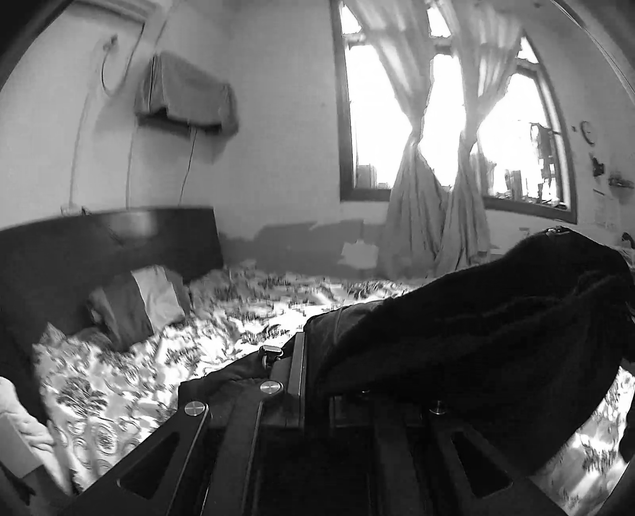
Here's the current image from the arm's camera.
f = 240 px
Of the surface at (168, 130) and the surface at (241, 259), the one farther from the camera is the surface at (241, 259).
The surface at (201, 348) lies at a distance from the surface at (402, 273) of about 110 cm.
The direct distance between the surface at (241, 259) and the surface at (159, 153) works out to 91 cm.
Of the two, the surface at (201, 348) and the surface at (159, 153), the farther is the surface at (159, 153).
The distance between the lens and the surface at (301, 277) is 129 cm.
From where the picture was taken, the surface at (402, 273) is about 134 cm away.
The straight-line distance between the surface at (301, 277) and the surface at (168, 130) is 122 cm.
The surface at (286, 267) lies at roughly 158 cm from the camera.
